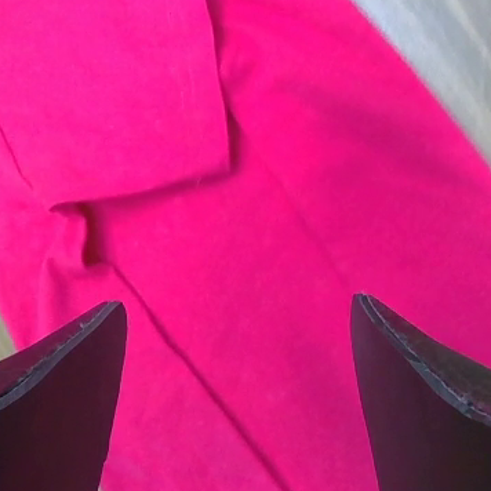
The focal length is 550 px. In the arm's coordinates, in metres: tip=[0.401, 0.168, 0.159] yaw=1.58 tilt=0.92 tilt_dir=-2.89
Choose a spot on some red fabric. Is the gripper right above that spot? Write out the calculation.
Red fabric: pixel (149, 115)
Going straight down, the gripper lands at: (323, 277)
Error right in the image ≈ -0.087 m
Error up in the image ≈ 0.085 m
Image right, in the arm's axes = (cos(yaw), sin(yaw)) = (cos(1.58), sin(1.58)) = (-0.009, 1.000)
Image up, in the arm's axes = (-sin(yaw), cos(yaw)) = (-1.000, -0.009)
Move = error right * image right + error up * image up = -0.087 * (-0.009, 1.000) + 0.085 * (-1.000, -0.009) = (-0.084, -0.088) m
New position = tip + move = (0.401, 0.168) + (-0.084, -0.088) = (0.317, 0.080) m
Distance to move = sqrt((-0.084)^2 + (-0.088)^2) = 0.122 m
Lined up (within 0.02 m)? 0.122 >= 0.02, so no
